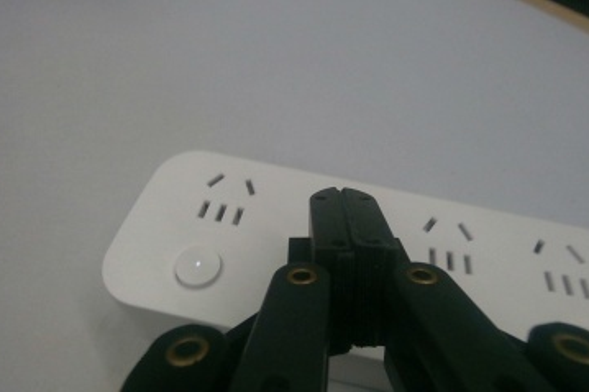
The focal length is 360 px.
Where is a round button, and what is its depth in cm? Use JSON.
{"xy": [197, 264], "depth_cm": 11.6}
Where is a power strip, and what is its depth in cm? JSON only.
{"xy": [545, 273], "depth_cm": 12.9}
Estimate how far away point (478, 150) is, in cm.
21.7
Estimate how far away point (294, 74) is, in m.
0.24
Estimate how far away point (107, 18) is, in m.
0.26
